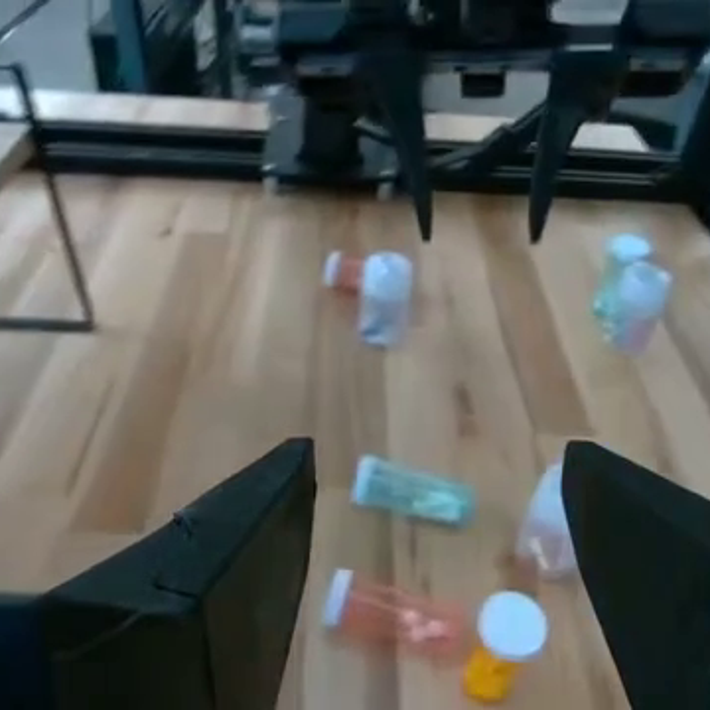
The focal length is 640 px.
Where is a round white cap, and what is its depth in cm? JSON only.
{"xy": [513, 620], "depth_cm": 24.9}
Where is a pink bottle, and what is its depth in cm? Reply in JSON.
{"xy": [377, 614], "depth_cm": 31.2}
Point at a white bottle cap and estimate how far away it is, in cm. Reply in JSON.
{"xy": [342, 580], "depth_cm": 31.1}
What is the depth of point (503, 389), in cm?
42.8
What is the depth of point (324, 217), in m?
0.562
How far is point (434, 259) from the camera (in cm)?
53.0
